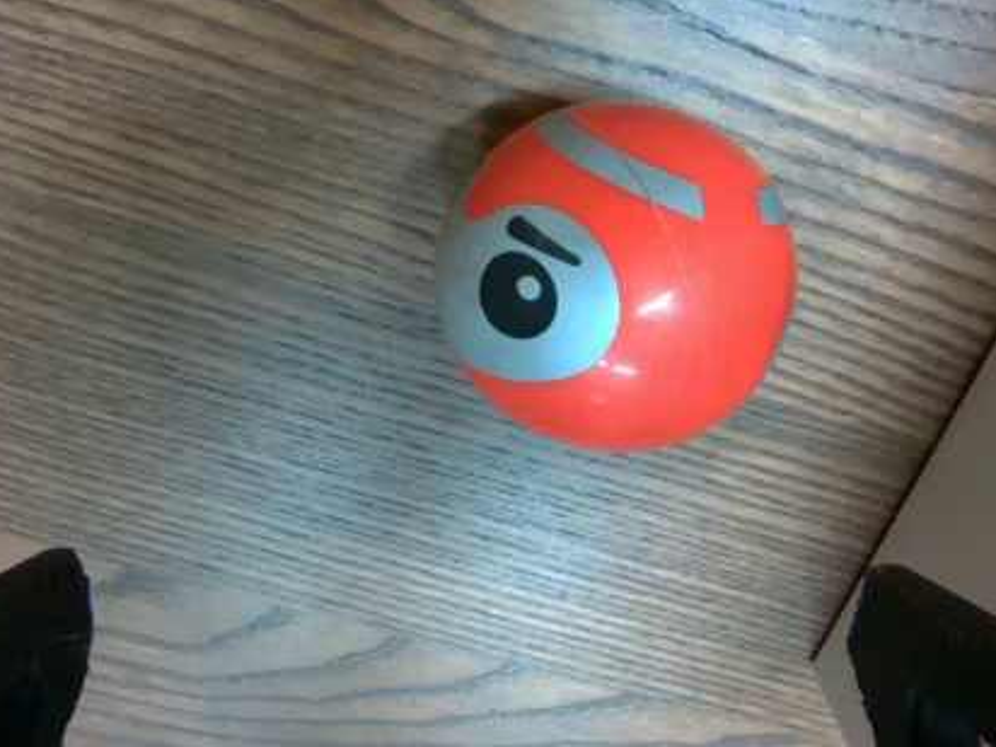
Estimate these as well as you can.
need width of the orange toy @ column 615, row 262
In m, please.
0.053
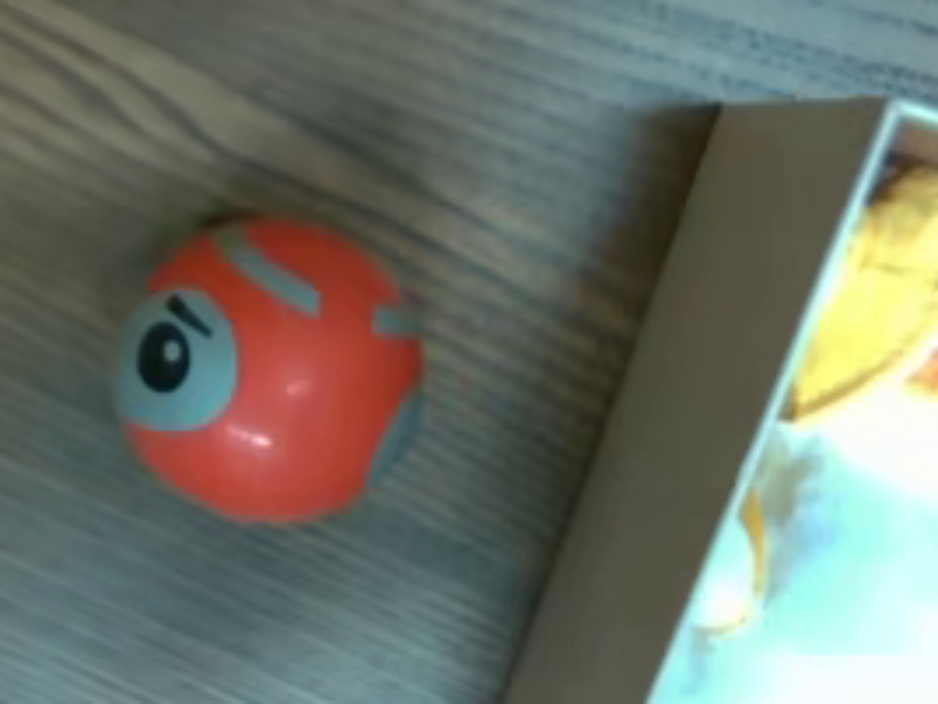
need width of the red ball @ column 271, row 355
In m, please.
0.053
